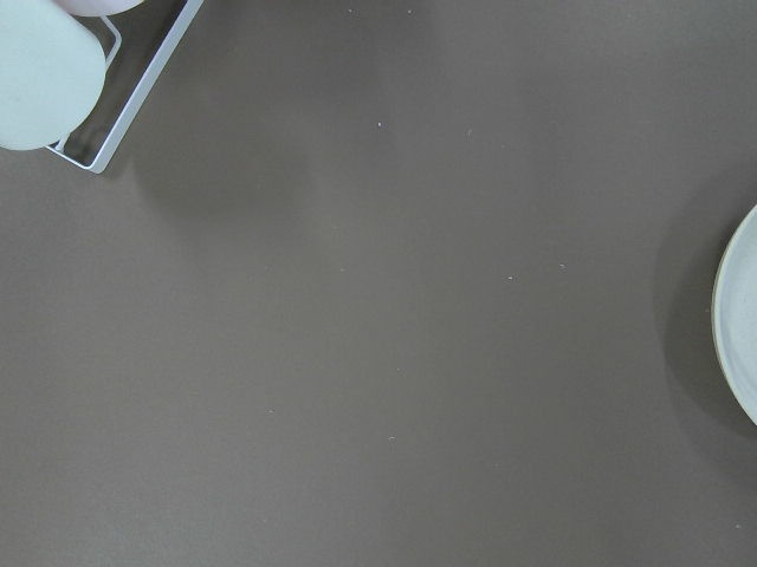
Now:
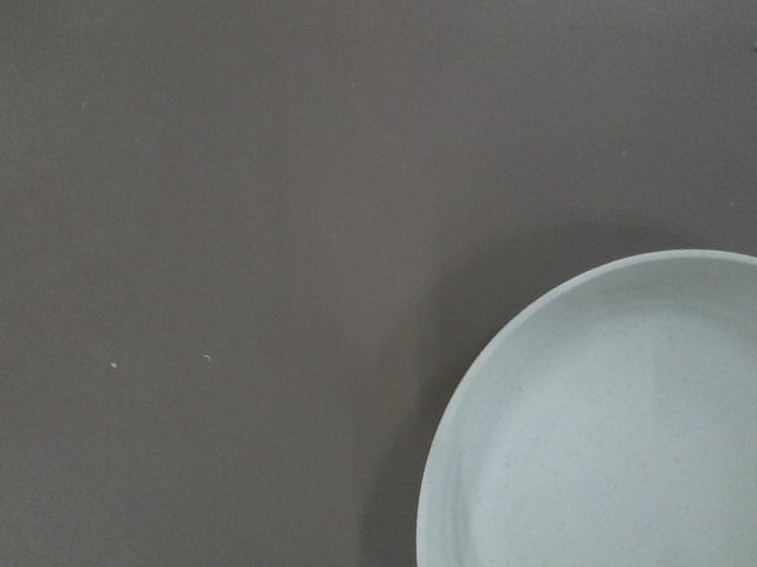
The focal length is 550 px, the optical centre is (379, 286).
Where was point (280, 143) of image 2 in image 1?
[587, 133]
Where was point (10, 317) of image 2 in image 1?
[450, 258]
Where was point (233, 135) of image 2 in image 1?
[559, 133]
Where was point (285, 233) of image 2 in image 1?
[598, 186]
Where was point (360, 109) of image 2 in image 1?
[630, 105]
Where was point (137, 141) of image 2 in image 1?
[505, 145]
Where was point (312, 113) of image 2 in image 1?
[603, 113]
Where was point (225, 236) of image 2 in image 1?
[564, 193]
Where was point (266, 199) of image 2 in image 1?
[584, 167]
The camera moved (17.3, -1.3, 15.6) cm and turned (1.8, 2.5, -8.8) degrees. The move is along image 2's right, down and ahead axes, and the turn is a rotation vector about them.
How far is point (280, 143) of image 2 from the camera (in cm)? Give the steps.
Same point in image 1: (587, 133)
Lens distortion: small
Corrected for the turn = (587, 133) rotated by (-1.8, -2.5, 8.8) degrees = (578, 185)
Disparity in x = 578 - 280 = 298 px
Pixels from centre = 578 - 379 = 199 px
Depth = (focal length · move right - pixels from centre · move ahead) / disparity = (550 · 17.3 - 199 · 15.6) / 298 = (9515 - 3104.4) / 298 = 6410.6 / 298 = 21.5 cm
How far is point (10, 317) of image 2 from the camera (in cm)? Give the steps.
Same point in image 1: (450, 258)
Lens distortion: small
Corrected for the turn = (450, 258) rotated by (-1.8, -2.5, 8.8) degrees = (428, 285)
Disparity in x = 428 - 10 = 418 px
Pixels from centre = 428 - 379 = 49 px
Depth = (focal length · move right - pixels from centre · move ahead) / disparity = (550 · 17.3 - 49 · 15.6) / 418 = (9515 - 764.4) / 418 = 8750.6 / 418 = 20.9 cm
